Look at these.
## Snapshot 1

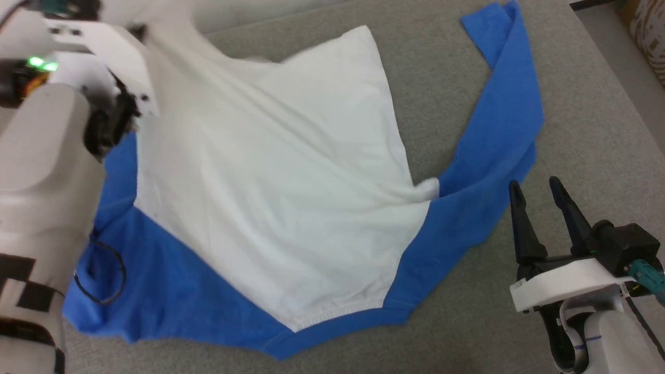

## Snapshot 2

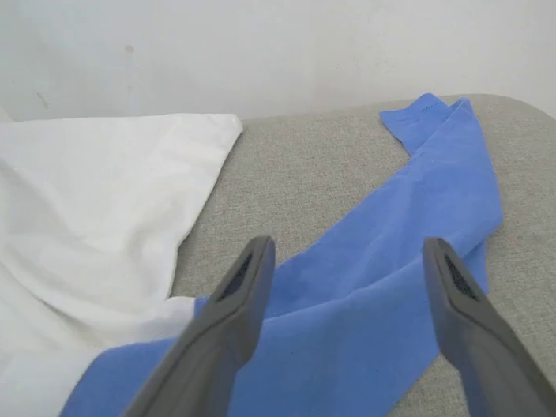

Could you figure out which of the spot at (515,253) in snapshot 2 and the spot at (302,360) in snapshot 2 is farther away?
spot at (515,253) in snapshot 2
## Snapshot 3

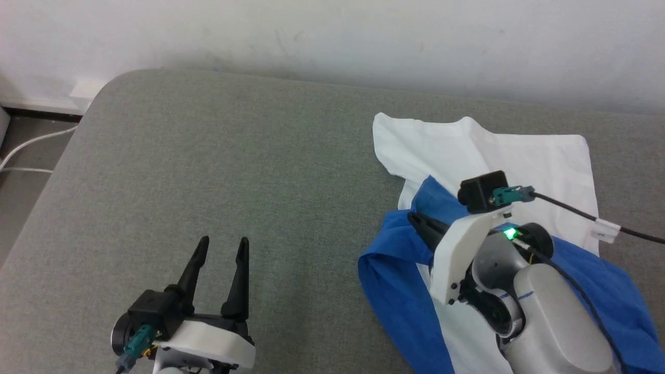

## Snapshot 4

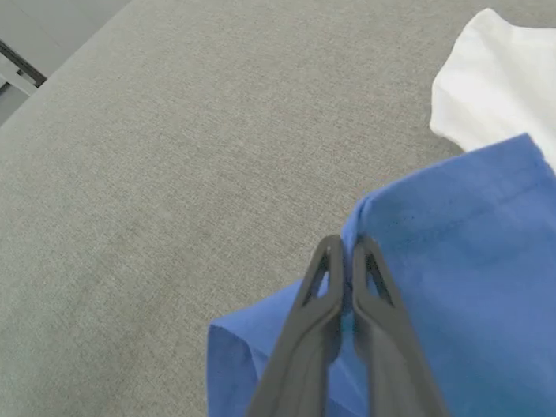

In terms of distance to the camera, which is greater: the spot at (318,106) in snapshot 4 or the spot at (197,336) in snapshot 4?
spot at (318,106) in snapshot 4
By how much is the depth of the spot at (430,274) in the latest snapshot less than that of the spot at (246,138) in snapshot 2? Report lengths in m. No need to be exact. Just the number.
0.22
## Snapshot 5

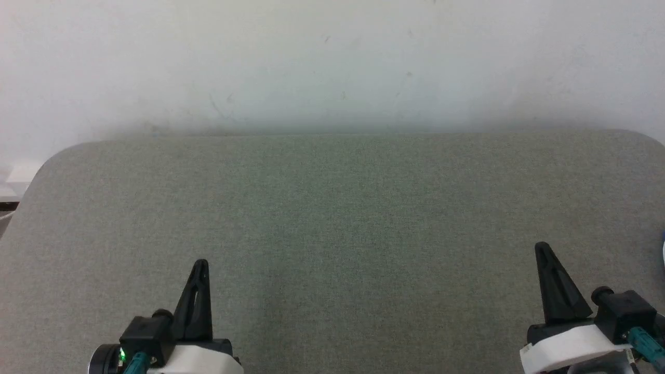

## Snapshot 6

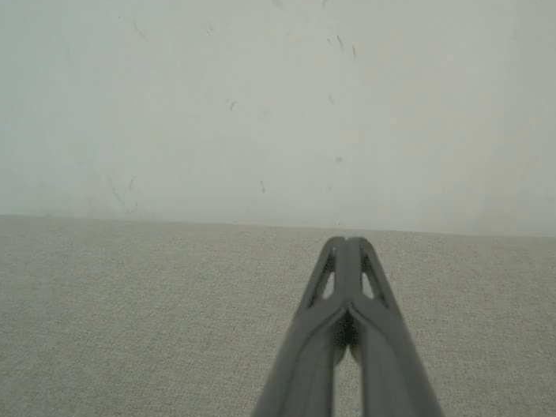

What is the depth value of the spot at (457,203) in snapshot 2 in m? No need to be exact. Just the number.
0.22
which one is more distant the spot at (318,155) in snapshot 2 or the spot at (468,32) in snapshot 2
spot at (468,32) in snapshot 2
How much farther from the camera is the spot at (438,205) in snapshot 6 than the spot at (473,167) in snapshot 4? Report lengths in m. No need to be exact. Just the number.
0.37
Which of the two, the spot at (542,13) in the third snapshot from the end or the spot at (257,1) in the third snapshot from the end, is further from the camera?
spot at (257,1) in the third snapshot from the end
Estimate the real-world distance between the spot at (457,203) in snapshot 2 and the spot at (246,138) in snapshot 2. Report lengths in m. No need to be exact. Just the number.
0.19
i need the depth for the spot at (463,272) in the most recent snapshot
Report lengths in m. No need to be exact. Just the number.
0.34
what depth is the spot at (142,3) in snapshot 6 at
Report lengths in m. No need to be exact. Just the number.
0.49
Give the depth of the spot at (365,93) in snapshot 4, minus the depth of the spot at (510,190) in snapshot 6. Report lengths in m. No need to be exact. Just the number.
-0.23
